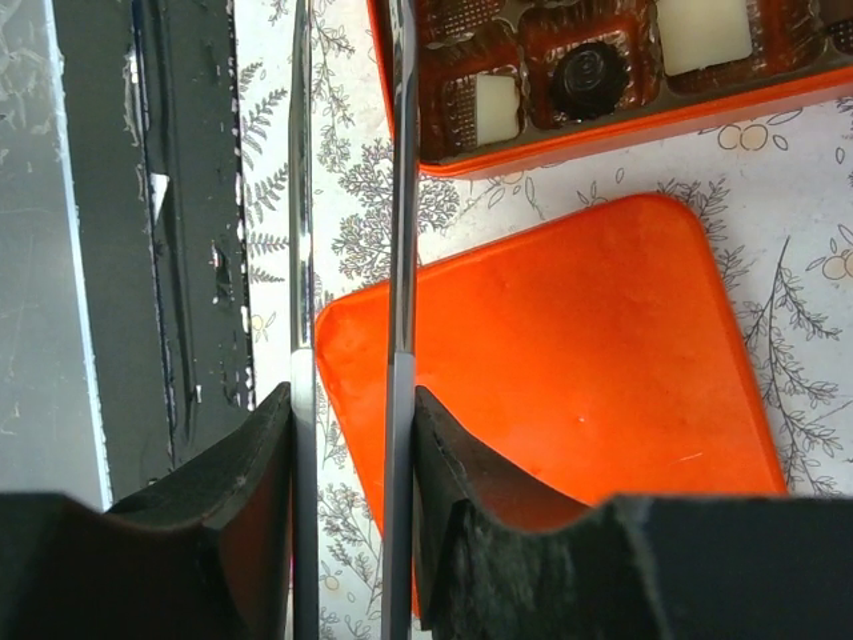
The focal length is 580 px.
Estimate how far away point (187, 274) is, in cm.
33.3
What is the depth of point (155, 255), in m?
0.338
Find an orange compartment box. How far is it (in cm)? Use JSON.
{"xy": [832, 52], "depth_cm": 16.5}
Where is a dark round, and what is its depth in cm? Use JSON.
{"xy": [589, 79], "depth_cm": 21.9}
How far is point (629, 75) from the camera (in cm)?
21.4
